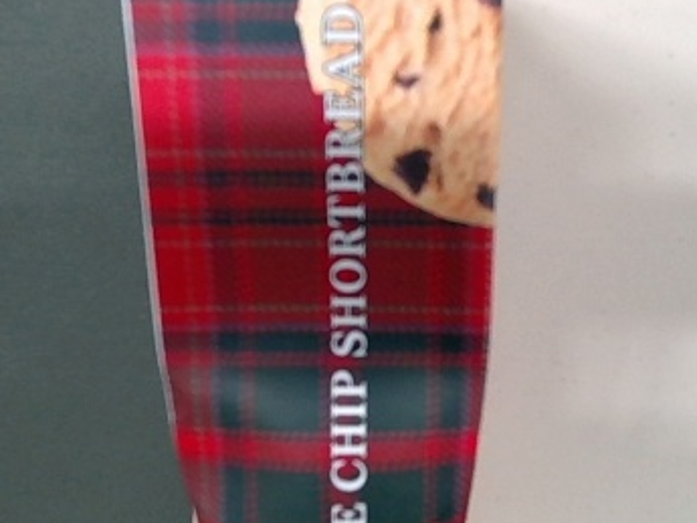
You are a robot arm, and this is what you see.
How far are the spot at pixel (231,419) and the spot at pixel (493,392) from each other? I need it in m. Round it. Answer in JSON. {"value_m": 0.11}
Give me the range from the camera to the spot at pixel (225,311). I need it in m. Round it. Answer in JSON. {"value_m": 0.10}
please estimate depth for the spot at pixel (493,392)
I need it in m. Round it. Answer in JSON. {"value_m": 0.19}
Is the spot at pixel (518,386) more distant from the camera than 0.5 metres? Answer in JSON. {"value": false}
